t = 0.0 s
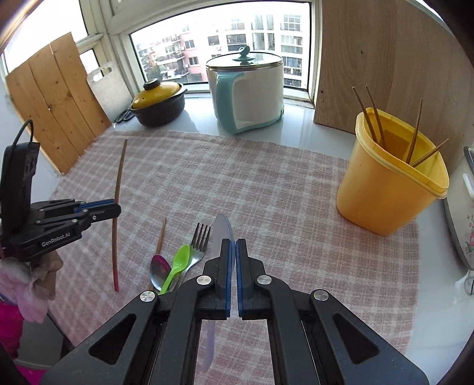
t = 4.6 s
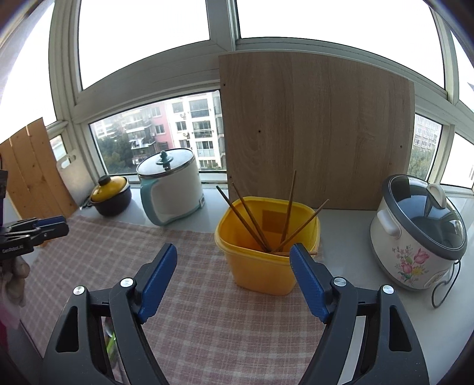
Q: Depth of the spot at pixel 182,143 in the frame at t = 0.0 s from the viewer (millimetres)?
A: The spot at pixel 182,143 in the frame at t = 0.0 s sits 387 mm from the camera.
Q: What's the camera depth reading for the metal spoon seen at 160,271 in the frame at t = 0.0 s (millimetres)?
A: The distance from the camera to the metal spoon seen at 160,271 in the frame at t = 0.0 s comes out to 219 mm.
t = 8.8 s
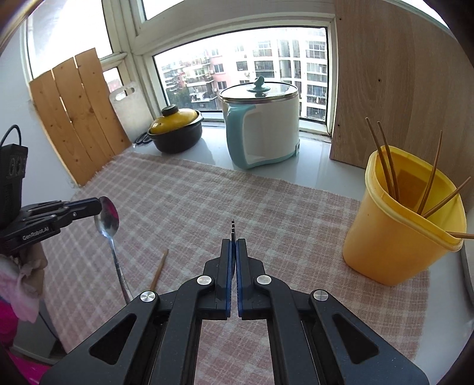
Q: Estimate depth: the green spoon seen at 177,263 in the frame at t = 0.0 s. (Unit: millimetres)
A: The estimated depth of the green spoon seen at 177,263 in the frame at t = 0.0 s from the camera is 231 mm.
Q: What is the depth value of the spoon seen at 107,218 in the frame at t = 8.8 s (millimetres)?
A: The camera sees the spoon seen at 107,218 in the frame at t = 8.8 s at a depth of 186 mm.
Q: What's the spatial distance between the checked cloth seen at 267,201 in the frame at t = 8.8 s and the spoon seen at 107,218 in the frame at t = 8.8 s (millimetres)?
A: The vector from the checked cloth seen at 267,201 in the frame at t = 8.8 s to the spoon seen at 107,218 in the frame at t = 8.8 s has a length of 249 mm.
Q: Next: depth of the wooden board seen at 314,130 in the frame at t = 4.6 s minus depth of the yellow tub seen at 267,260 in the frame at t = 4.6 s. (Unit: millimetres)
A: Taking the yellow tub seen at 267,260 in the frame at t = 4.6 s as the reference, the wooden board seen at 314,130 in the frame at t = 4.6 s is farther away by 176 mm.
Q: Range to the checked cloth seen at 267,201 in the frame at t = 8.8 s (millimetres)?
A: The checked cloth seen at 267,201 in the frame at t = 8.8 s is at a depth of 312 mm.
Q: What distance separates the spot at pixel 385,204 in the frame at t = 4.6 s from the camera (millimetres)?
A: The estimated depth of the spot at pixel 385,204 in the frame at t = 4.6 s from the camera is 264 mm.
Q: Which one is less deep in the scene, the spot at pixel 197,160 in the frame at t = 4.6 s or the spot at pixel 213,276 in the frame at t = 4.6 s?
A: Comparing how far the spot at pixel 197,160 in the frame at t = 4.6 s and the spot at pixel 213,276 in the frame at t = 4.6 s are from the camera, the nearer is the spot at pixel 213,276 in the frame at t = 4.6 s.
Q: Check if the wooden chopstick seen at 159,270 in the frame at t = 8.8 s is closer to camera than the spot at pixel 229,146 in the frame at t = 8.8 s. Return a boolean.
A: True
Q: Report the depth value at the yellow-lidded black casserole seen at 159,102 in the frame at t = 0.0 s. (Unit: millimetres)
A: From where the picture was taken, the yellow-lidded black casserole seen at 159,102 in the frame at t = 0.0 s is about 386 mm away.
